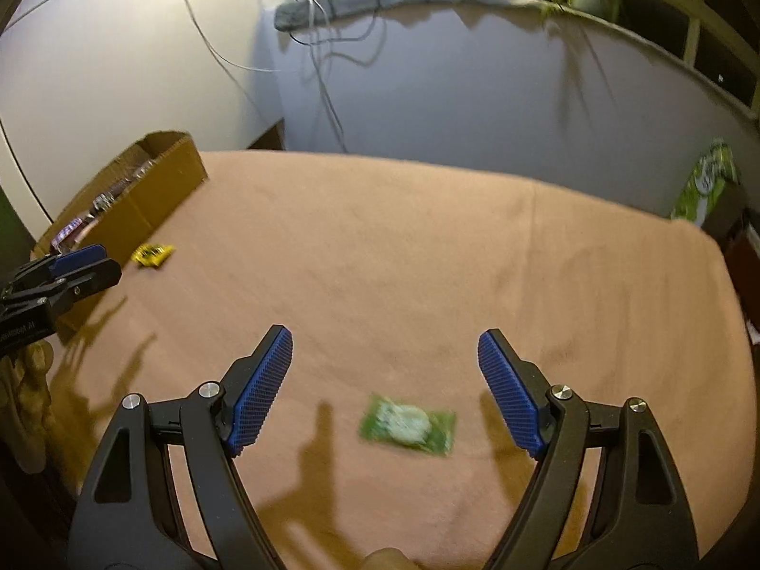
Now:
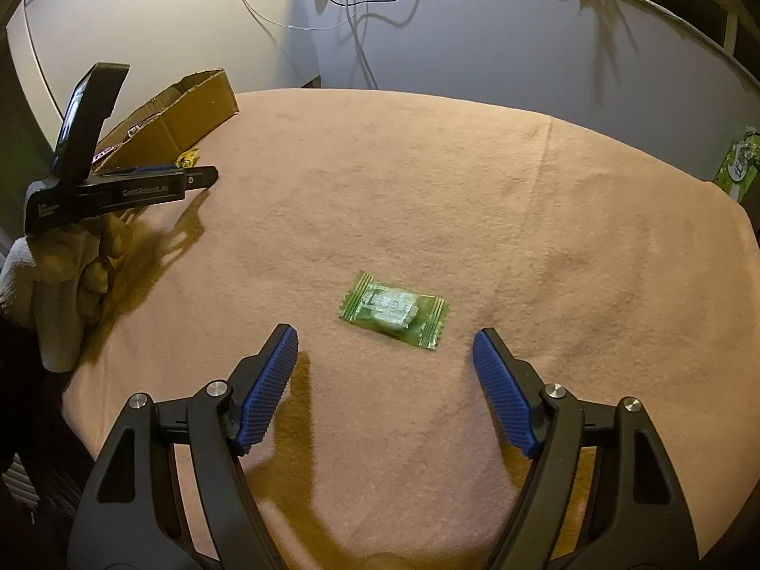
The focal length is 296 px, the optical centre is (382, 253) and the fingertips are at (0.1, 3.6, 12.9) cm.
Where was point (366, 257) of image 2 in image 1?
[374, 375]
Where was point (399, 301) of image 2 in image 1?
[412, 417]
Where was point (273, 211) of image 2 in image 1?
[268, 319]
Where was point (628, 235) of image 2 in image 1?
[613, 312]
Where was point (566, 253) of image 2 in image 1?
[558, 349]
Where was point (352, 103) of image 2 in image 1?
[333, 174]
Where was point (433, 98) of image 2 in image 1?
[416, 168]
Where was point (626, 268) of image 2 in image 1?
[612, 350]
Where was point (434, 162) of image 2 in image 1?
[426, 254]
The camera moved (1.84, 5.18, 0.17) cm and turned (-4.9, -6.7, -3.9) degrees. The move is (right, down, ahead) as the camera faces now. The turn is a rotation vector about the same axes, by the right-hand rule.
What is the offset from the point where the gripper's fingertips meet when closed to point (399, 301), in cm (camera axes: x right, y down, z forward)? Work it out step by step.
Same point in image 1: (412, 417)
Lens distortion: too large to triangulate
Depth ≈ 13.6 cm
Right of the camera = (x - centre x) * depth / focal length = (399 - 382) * 13.6 / 296 = 0.8 cm
Down from the camera = (y - centre y) * depth / focal length = (301 - 253) * 13.6 / 296 = 2.2 cm
Offset = (right, down, depth) - fingertips = (0.8, 2.2, 13.6) - (0.1, 3.6, 12.9) = (0.7, -1.4, 0.7) cm
Would closing now pinch that exact spot? maybe
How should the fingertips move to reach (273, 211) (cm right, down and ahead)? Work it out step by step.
Same point in image 1: (268, 319)
Lens distortion: too large to triangulate
Depth ≈ 18.9 cm
Right of the camera ≈ -7.4 cm
Down from the camera ≈ -2.8 cm
Offset = (right, down, depth) - fingertips = (-7.4, -2.8, 18.9) - (0.1, 3.6, 12.9) = (-7.5, -6.4, 6.0) cm
Would closing now pinch that exact spot? no
